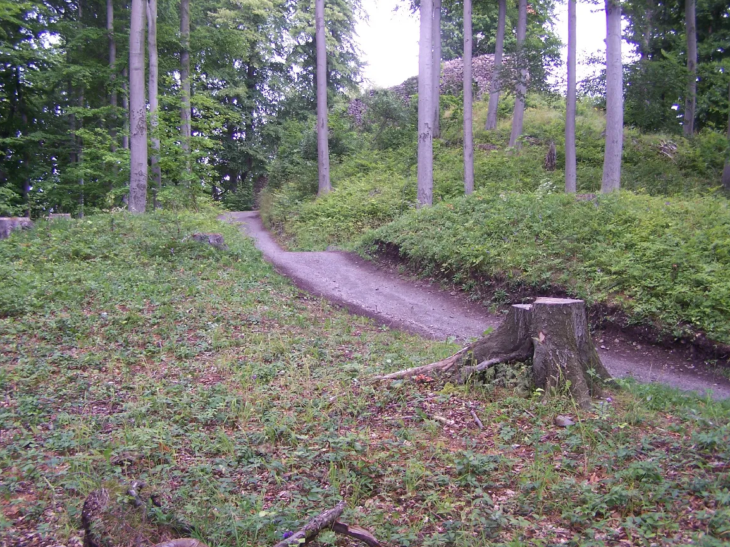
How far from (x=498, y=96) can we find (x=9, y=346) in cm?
2287

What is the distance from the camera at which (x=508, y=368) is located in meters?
5.48

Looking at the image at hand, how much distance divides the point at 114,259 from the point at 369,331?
20.3 ft

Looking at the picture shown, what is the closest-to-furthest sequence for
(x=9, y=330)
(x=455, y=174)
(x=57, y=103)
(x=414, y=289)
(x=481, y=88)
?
(x=9, y=330)
(x=414, y=289)
(x=455, y=174)
(x=57, y=103)
(x=481, y=88)

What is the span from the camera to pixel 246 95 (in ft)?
104

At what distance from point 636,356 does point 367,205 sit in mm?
12210

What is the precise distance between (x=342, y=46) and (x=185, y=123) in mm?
14180

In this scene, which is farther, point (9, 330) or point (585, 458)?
point (9, 330)

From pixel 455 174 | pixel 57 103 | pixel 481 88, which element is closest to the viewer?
pixel 455 174

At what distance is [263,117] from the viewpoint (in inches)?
1286

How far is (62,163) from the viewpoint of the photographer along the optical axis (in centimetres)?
2375

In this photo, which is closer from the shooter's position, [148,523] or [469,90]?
[148,523]

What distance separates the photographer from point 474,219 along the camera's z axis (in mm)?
12602

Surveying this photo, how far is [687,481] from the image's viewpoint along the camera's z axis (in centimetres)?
339

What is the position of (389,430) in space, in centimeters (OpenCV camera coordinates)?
(24, 152, 479)

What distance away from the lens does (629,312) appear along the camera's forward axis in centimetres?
811

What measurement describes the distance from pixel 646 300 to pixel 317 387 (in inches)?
225

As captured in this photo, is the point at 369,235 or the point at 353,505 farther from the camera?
the point at 369,235

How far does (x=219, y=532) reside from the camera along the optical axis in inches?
130

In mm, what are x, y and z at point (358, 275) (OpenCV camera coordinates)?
(-157, 49, 12984)

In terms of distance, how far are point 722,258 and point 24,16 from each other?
26.0 metres

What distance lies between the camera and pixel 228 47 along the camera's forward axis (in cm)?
2012

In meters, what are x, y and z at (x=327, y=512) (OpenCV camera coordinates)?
(-0.25, 1.59, 3.30)
